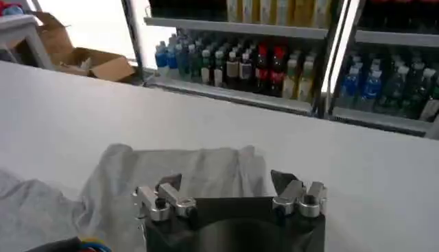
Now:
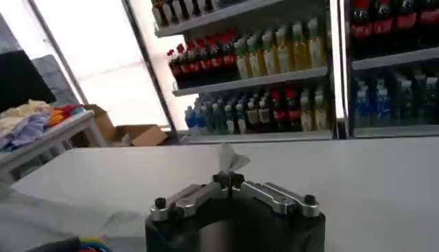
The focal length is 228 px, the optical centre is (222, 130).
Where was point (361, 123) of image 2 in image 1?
[343, 102]
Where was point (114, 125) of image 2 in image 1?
[74, 45]
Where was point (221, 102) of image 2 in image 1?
[199, 44]
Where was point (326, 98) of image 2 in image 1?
[316, 66]
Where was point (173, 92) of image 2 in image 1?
[145, 18]
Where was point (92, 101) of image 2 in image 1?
[47, 8]
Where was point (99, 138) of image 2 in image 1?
[42, 54]
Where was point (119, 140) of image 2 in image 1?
[76, 64]
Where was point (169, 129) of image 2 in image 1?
[136, 64]
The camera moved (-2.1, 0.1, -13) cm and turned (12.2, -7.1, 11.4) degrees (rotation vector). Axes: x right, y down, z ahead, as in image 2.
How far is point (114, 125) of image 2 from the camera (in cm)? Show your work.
In image 1: (74, 45)
Lens distortion: small
With the camera's turn undone = (74, 45) rotated by (-12.2, 7.1, -11.4) degrees = (108, 125)
Disparity in x = 108 - 114 = -6 px, too small to triangulate
Estimated depth ≈ 286.4 cm
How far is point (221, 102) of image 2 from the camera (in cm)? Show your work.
In image 1: (199, 44)
Lens distortion: small
With the camera's turn undone = (199, 44) rotated by (-12.2, 7.1, -11.4) degrees = (217, 99)
Disparity in x = 217 - 221 = -4 px, too small to triangulate
Estimated depth ≈ 139.6 cm
